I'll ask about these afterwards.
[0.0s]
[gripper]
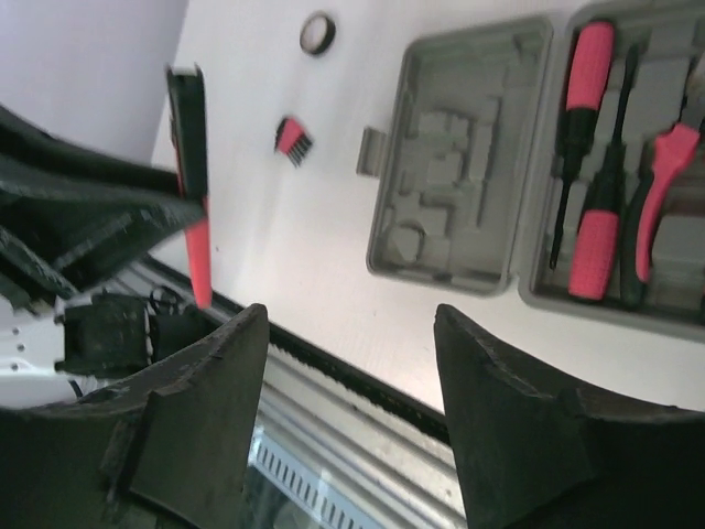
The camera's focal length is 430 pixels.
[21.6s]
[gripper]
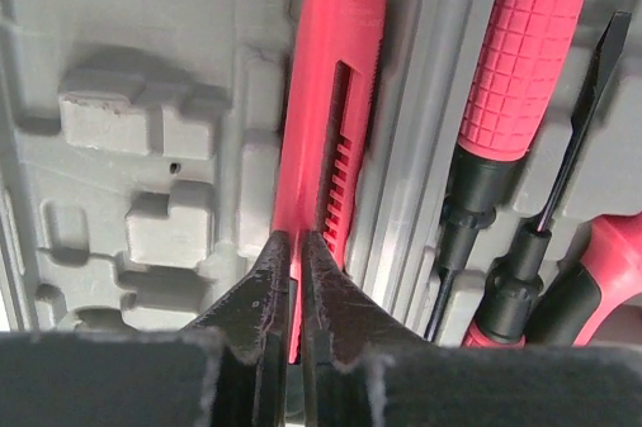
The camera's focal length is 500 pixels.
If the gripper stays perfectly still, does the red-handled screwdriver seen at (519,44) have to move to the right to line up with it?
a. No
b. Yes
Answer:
a.
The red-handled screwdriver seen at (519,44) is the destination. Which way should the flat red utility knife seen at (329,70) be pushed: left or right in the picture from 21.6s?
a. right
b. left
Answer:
a.
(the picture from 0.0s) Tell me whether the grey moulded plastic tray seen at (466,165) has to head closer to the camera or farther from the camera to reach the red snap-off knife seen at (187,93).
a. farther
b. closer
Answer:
b.
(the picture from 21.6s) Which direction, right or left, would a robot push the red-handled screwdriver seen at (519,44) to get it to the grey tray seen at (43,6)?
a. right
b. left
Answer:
b.
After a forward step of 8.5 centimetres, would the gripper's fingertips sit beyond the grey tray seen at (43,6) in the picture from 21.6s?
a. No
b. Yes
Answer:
b.
